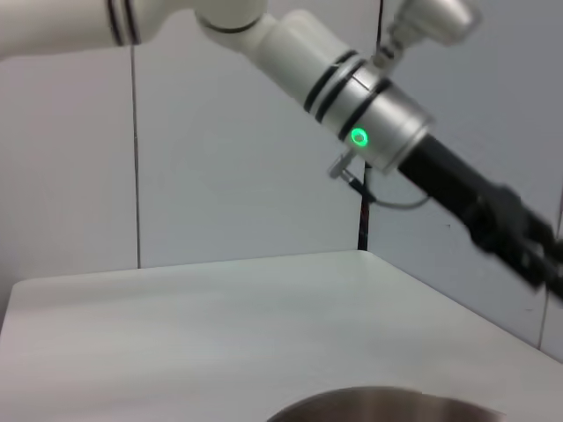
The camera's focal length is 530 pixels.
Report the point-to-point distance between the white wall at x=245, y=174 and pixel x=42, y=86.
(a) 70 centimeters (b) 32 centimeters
b
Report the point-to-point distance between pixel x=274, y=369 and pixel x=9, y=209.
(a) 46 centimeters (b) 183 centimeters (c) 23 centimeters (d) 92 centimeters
a
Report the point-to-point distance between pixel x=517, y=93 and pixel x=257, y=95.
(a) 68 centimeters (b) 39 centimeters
b
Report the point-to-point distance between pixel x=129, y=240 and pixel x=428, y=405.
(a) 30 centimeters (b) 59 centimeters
b
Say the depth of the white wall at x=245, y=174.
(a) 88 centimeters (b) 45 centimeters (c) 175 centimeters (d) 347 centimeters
a
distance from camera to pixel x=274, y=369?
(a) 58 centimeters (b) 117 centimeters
a
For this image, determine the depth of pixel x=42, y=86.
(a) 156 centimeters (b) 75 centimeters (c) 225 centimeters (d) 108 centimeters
b
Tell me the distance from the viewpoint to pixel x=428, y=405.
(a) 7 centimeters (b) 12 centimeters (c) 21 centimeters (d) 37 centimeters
d
